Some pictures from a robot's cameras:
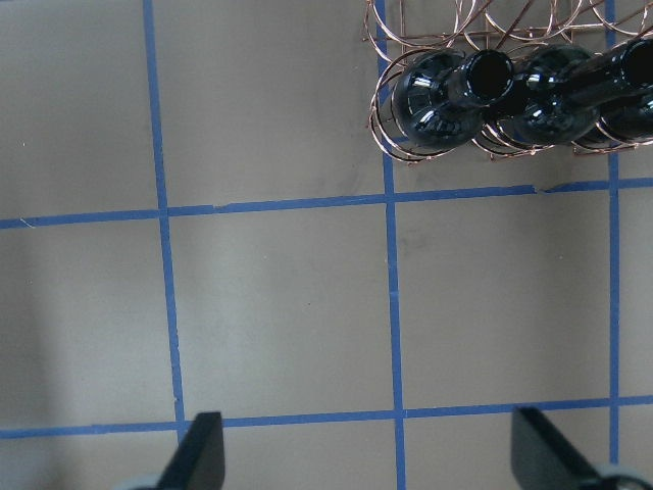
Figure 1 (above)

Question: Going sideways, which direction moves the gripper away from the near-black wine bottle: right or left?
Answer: Left.

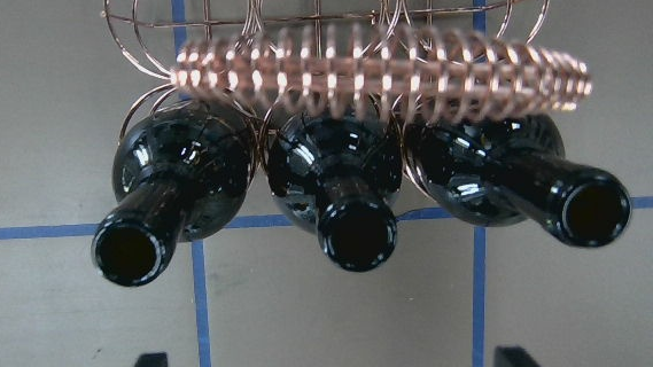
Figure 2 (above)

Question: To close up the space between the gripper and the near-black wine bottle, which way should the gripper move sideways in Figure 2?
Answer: Left.

